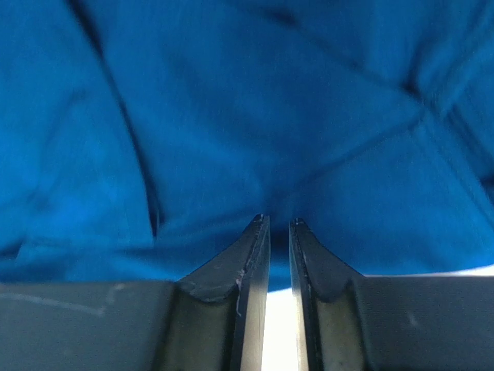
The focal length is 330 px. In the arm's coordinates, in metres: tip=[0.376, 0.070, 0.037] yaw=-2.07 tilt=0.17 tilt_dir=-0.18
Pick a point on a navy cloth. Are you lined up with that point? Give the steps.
Navy cloth: pixel (165, 117)
Spot straight below the gripper: (279, 199)
Offset right in the picture: about -0.045 m
Offset up in the picture: about 0.044 m
Picture right, in the arm's axes = (cos(yaw), sin(yaw)) = (cos(-2.07), sin(-2.07)) = (-0.479, -0.878)
Picture up, in the arm's axes = (-sin(yaw), cos(yaw)) = (0.878, -0.479)
Move = offset right * picture right + offset up * picture up = -0.045 * (-0.479, -0.878) + 0.044 * (0.878, -0.479) = (0.060, 0.018) m
Goal = tip + move = (0.376, 0.070) + (0.060, 0.018) = (0.436, 0.088) m
Distance to move = sqrt(0.060^2 + 0.018^2) = 0.063 m
Lined up (within 0.02 m)? 0.063 >= 0.02, so no
